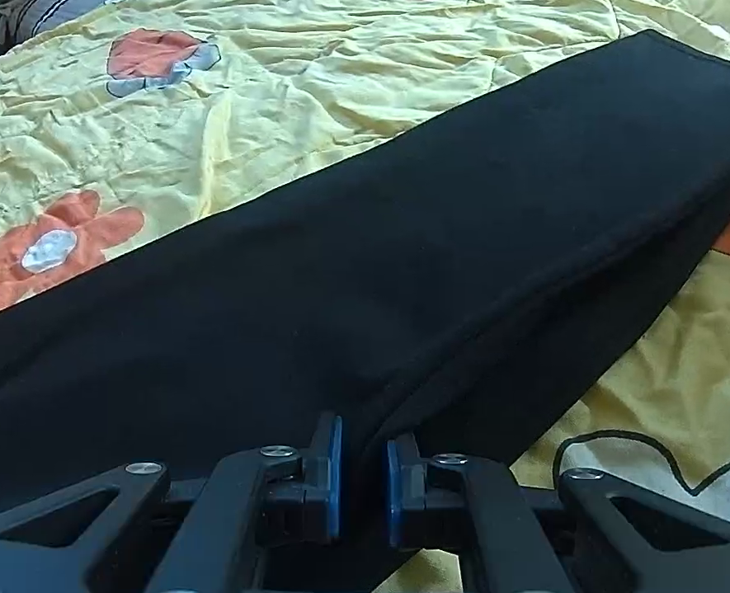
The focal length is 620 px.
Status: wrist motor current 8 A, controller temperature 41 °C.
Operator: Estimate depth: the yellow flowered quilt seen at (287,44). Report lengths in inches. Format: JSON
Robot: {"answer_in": 17.9}
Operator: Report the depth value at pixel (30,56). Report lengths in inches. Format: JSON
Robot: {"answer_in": 23.9}
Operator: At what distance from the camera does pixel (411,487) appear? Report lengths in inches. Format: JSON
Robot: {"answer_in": 4.2}
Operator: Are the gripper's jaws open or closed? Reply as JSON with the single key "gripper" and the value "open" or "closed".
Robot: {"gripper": "open"}
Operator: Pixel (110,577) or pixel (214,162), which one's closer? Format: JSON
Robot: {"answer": "pixel (110,577)"}
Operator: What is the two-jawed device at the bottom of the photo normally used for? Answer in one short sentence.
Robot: It is used for grasping and holding objects.
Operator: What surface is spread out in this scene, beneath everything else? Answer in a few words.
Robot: A yellow floral bedspread
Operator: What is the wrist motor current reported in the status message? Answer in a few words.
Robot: 8 A
